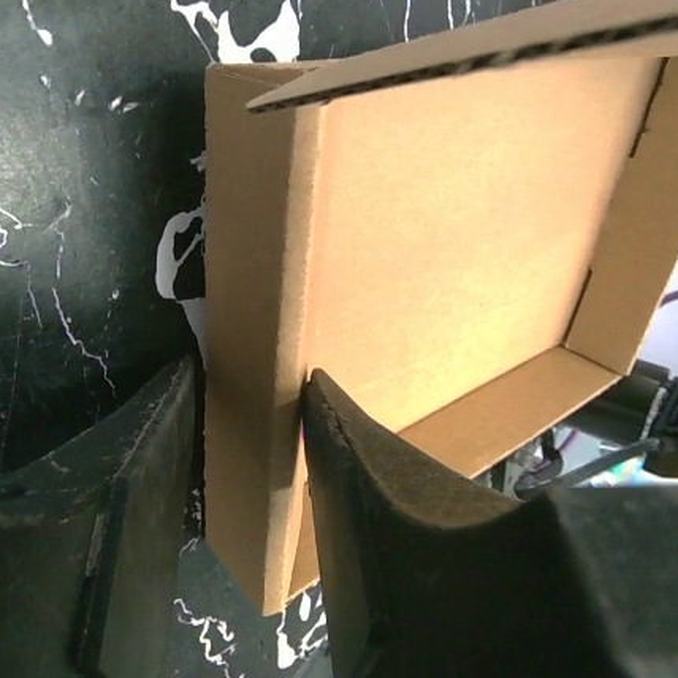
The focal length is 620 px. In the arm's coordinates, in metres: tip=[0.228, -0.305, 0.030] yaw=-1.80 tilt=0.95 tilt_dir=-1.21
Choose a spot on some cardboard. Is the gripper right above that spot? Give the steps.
Cardboard: at (457, 238)
Spot straight below the gripper: (203, 361)
Offset right in the picture: about 0.081 m
Offset up in the picture: about 0.020 m
Picture right, in the arm's axes = (cos(yaw), sin(yaw)) = (cos(-1.80), sin(-1.80)) = (-0.227, -0.974)
Picture up, in the arm's axes = (-sin(yaw), cos(yaw)) = (0.974, -0.227)
Move = offset right * picture right + offset up * picture up = 0.081 * (-0.227, -0.974) + 0.020 * (0.974, -0.227) = (0.001, -0.083) m
Target = tip + move = (0.228, -0.305) + (0.001, -0.083) = (0.229, -0.388) m
Length of the move = sqrt(0.001^2 + (-0.083)^2) = 0.083 m
Lined up (within 0.02 m)? 0.083 >= 0.02, so no
